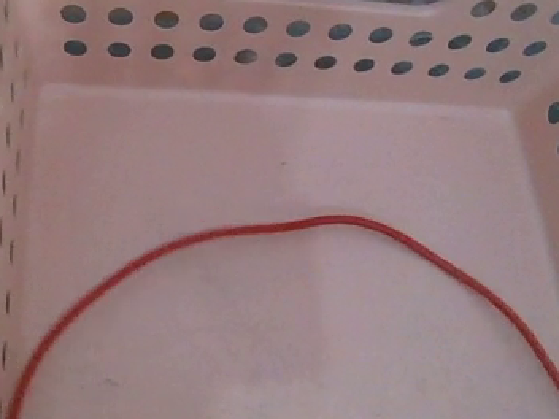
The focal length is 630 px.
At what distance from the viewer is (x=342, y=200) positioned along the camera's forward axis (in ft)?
0.76

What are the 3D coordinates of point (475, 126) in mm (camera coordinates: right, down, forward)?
(77, -33, 260)

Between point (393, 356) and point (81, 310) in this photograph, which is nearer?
point (81, 310)

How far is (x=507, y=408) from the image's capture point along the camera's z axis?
0.700ft

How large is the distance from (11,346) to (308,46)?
0.14m

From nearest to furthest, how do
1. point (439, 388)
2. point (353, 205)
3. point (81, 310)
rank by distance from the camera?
point (81, 310)
point (439, 388)
point (353, 205)

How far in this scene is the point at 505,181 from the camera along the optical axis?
0.827 ft

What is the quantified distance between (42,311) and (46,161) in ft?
0.17

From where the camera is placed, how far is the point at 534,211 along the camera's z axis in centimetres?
24.9

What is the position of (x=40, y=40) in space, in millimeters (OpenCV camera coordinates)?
(-78, -55, 198)

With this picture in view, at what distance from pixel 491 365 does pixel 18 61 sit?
0.600 ft

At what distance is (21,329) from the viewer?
0.595ft

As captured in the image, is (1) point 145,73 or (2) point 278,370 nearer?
(2) point 278,370

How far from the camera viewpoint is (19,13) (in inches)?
7.12

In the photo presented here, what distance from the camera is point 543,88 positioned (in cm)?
24.8

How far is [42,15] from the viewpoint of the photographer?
189mm

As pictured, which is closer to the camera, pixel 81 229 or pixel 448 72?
pixel 81 229

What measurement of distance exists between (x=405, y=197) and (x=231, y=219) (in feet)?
0.22

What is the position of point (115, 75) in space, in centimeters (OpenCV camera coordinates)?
(-5.8, -4.8, 21.9)

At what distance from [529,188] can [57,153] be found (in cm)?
17.8

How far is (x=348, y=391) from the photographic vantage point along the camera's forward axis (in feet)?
0.66

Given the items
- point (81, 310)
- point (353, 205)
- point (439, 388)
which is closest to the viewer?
point (81, 310)
